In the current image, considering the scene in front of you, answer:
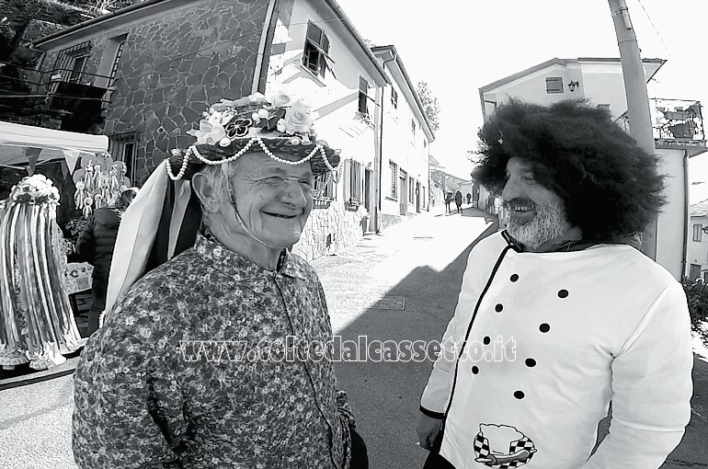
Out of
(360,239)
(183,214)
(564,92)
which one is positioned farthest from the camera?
(564,92)

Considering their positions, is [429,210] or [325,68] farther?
[429,210]

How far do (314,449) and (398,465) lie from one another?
1.91m

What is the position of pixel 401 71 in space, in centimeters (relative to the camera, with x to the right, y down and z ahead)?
(181, -623, 1741)

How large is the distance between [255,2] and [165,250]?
28.3 feet

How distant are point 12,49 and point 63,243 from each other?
1134cm

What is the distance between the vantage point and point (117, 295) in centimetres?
142

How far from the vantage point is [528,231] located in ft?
5.45

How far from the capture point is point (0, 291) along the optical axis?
4613 mm

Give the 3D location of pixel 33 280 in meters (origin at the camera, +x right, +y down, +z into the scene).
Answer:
(-3.37, 0.48, 4.79)

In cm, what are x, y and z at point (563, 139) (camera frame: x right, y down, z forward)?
(75, -34, 163)

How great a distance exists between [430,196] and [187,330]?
113 ft

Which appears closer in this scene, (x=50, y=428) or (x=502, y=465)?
(x=502, y=465)

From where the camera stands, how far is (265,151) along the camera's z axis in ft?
4.58

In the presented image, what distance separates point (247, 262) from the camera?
145 cm

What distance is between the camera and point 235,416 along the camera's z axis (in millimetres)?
1344

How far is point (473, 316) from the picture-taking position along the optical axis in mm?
1805

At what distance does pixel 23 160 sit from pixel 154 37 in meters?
3.91

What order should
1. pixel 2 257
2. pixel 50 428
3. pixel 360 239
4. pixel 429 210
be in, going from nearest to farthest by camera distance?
pixel 50 428
pixel 2 257
pixel 360 239
pixel 429 210

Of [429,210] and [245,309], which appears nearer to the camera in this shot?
[245,309]

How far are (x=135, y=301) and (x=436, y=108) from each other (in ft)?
139

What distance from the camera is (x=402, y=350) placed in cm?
543

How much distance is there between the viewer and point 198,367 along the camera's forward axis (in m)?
1.28
